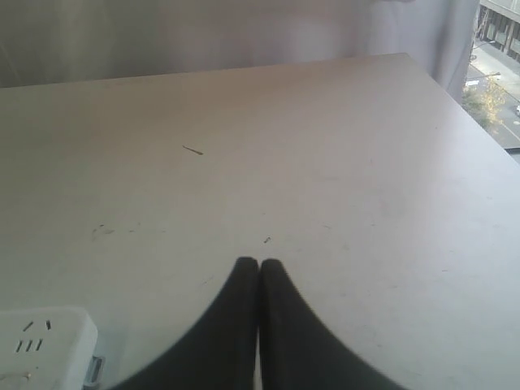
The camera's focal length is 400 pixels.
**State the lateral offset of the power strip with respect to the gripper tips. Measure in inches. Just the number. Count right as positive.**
-5.1

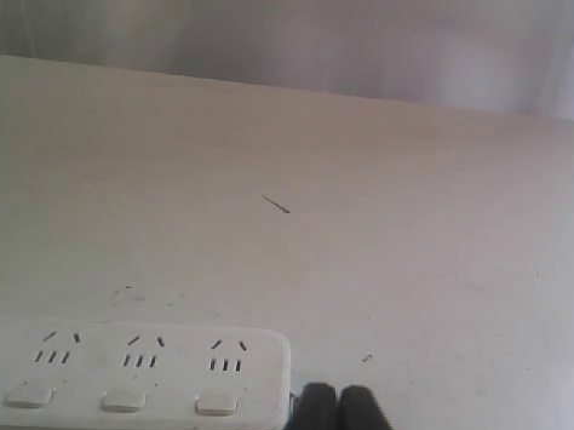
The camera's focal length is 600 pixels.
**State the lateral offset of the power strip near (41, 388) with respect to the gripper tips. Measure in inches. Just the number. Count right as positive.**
-5.1

